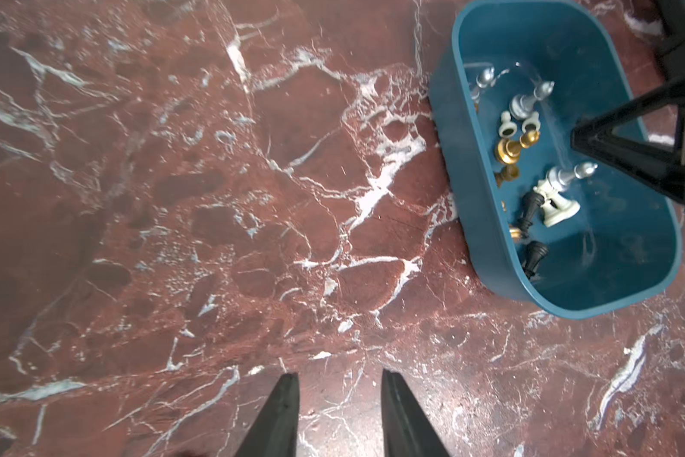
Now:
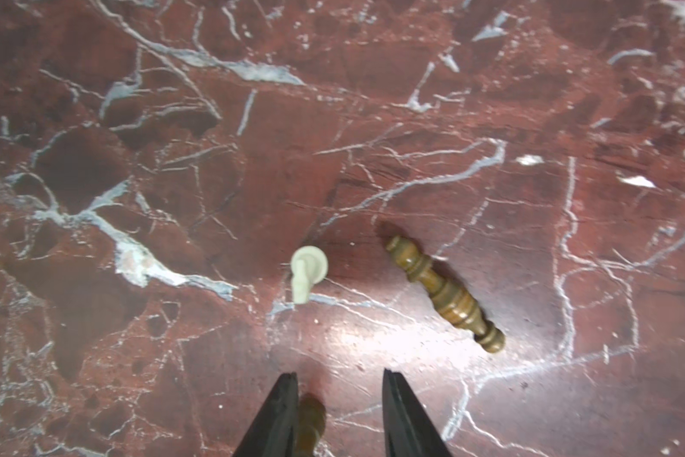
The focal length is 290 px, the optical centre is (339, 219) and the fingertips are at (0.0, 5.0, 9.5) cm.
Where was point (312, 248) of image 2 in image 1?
out of view
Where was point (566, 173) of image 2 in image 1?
[280, 368]
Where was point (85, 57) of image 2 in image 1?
out of view
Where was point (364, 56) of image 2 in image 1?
[128, 350]
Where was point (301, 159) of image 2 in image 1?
[92, 439]
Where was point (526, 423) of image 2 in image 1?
out of view
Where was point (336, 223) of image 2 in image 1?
out of view
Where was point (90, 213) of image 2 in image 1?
out of view
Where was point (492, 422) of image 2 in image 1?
out of view
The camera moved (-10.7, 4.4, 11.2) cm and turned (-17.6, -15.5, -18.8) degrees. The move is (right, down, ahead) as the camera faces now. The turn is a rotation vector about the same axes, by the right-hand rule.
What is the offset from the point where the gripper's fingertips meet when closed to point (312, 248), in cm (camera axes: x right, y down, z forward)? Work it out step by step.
Match in image 1: out of view, so can't triangulate
Estimated depth: about 14.4 cm
Right of the camera = (x - centre x) * depth / focal length = (312 - 339) * 14.4 / 290 = -1.3 cm
Down from the camera = (y - centre y) * depth / focal length = (248 - 219) * 14.4 / 290 = 1.4 cm
From the fingertips = (right, down, depth) - fingertips = (-1.3, 1.4, 14.4) - (0.0, 5.0, 9.5) = (-1.3, -3.6, 4.9) cm
If I closed now, would that point be between the fingertips? no
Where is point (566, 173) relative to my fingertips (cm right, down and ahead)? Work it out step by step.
Match in image 1: (280, 368)
Lens distortion: small
Without the rotation = (280, 368) rotated by (17.6, 15.5, 18.8) degrees = (334, 255)
Shift in x = 334 - 566 = -232 px
Pixels from centre = 334 - 339 = -5 px
Depth = (focal length * move right - pixels from centre * move ahead) / shift = (290 * (-10.7) - (-5) * 11.2) / (-232) = (-3103 - (-56)) / (-232) = -3047 / (-232) = 13.1 cm
Right of the camera = (x - centre x) * depth / focal length = (566 - 339) * 13.1 / 290 = 10.3 cm
Down from the camera = (y - centre y) * depth / focal length = (173 - 219) * 13.1 / 290 = -2.1 cm
From the fingertips = (right, down, depth) - fingertips = (10.3, -2.1, 13.1) - (0.0, 5.0, 9.5) = (10.3, -7.1, 3.6) cm
If I closed now, would that point be between the fingertips? no
